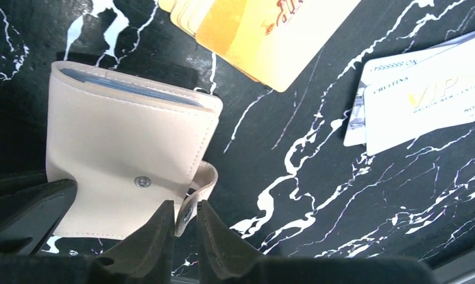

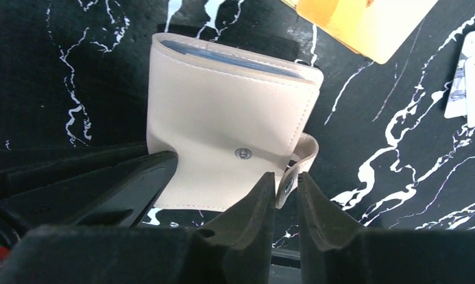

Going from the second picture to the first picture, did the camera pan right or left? right
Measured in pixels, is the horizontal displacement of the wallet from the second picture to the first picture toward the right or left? left
